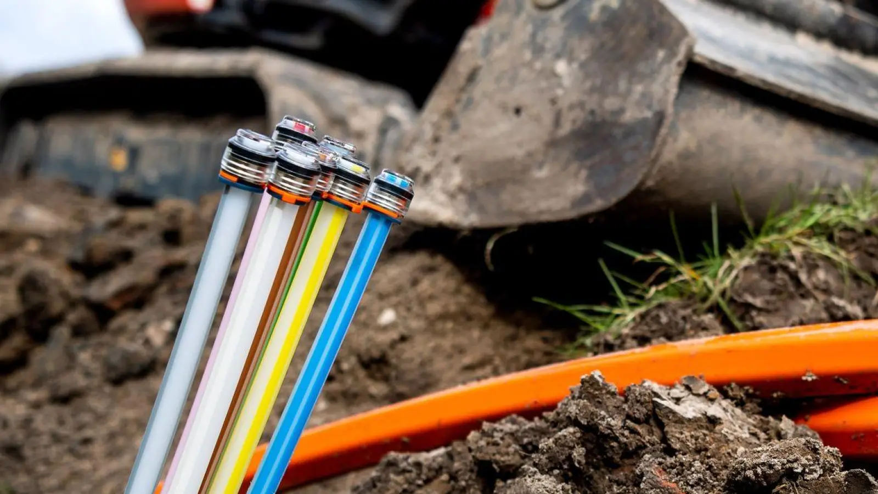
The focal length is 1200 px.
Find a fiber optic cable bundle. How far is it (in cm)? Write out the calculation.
Position in the image: (279, 139)
Endpoints: (170, 476), (297, 121)
Apparent span = √((297 − 170)² + (476 − 121)²) = 377 px
Actual span ≈ 14.4 cm
Distance from the camera = focal length × actual span ÷ apparent span = 1200 × 14.4 ÷ 377 = 45.8 cm
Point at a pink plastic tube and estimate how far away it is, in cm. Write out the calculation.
Position in the image: (222, 328)
Endpoints: (164, 491), (267, 196)
Apparent span = √((267 − 164)² + (491 − 196)²) = 312 px
Actual span ≈ 11.6 cm
Distance from the camera = focal length × actual span ÷ apparent span = 1200 × 11.6 ÷ 312 = 44.6 cm
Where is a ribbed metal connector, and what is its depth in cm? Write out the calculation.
Position in the image: (248, 159)
Endpoints: (237, 184), (259, 134)
Apparent span = √((259 − 237)² + (184 − 134)²) = 55 px
Actual span ≈ 2.0 cm
Distance from the camera = focal length × actual span ÷ apparent span = 1200 × 2.0 ÷ 55 = 43.6 cm
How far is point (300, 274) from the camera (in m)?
0.445
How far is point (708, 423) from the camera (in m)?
0.493
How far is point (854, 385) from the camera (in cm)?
48.9
